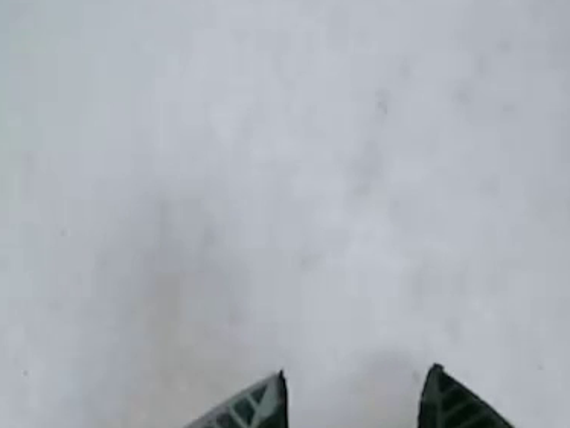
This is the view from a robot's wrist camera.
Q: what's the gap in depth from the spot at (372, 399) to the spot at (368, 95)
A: 0.9 inches
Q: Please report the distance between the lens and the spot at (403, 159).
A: 5.9 inches
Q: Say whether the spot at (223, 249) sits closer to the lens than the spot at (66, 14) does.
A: yep
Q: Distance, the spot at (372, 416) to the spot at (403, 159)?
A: 2.2 inches
